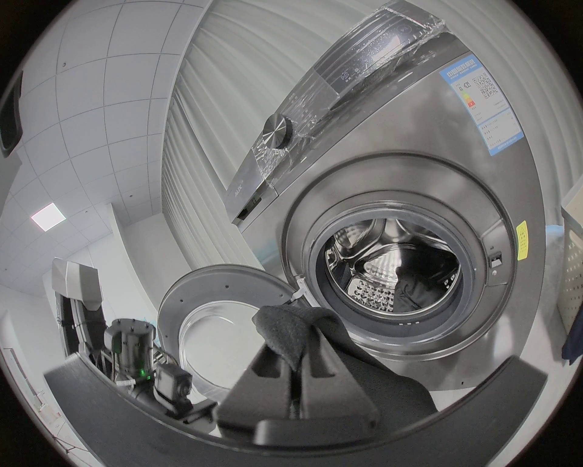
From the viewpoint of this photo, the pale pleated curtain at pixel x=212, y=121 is 104.5 cm away.
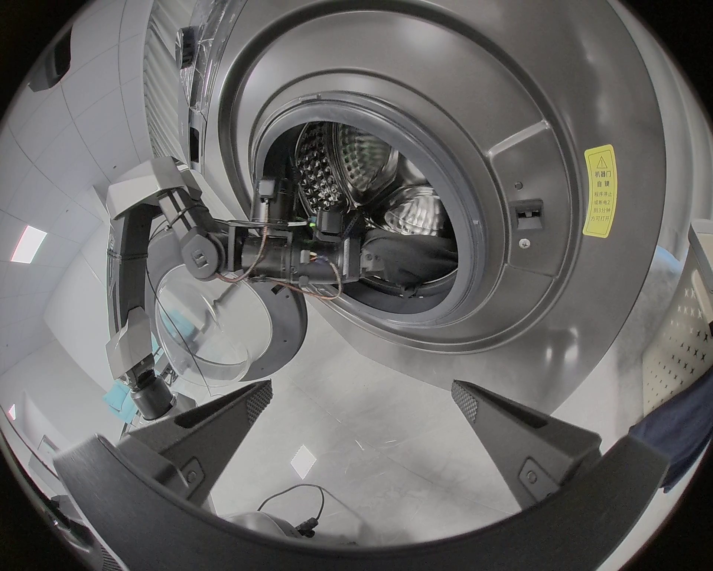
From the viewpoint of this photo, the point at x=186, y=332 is 36.6 cm away.
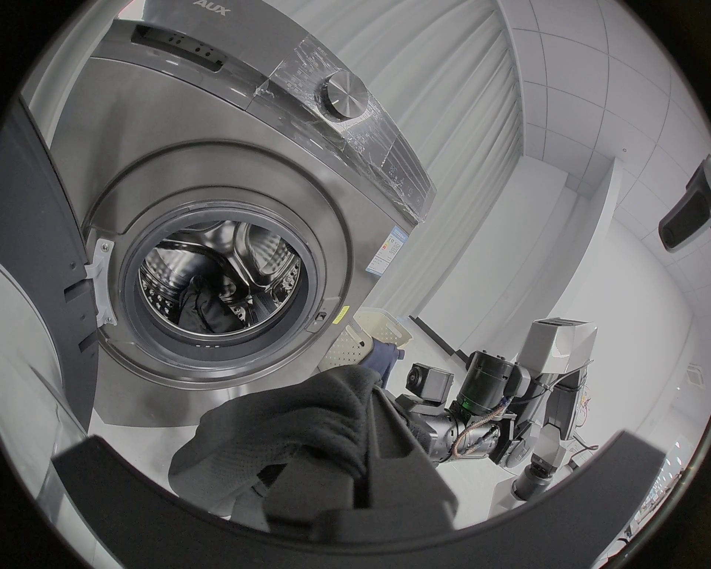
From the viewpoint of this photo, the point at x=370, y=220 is 32.1 cm away.
